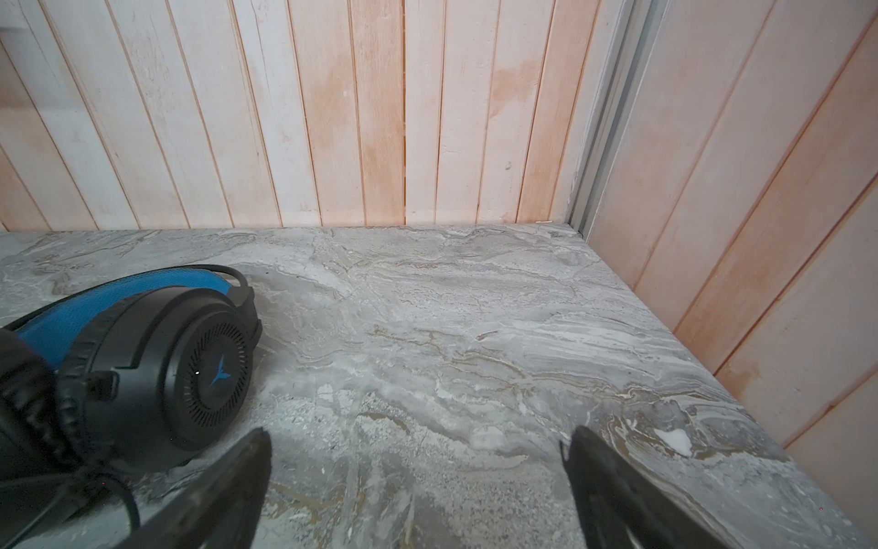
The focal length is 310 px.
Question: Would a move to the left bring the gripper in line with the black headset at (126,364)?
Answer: yes

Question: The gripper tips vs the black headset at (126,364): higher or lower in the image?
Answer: lower

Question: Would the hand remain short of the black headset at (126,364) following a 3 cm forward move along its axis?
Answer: yes

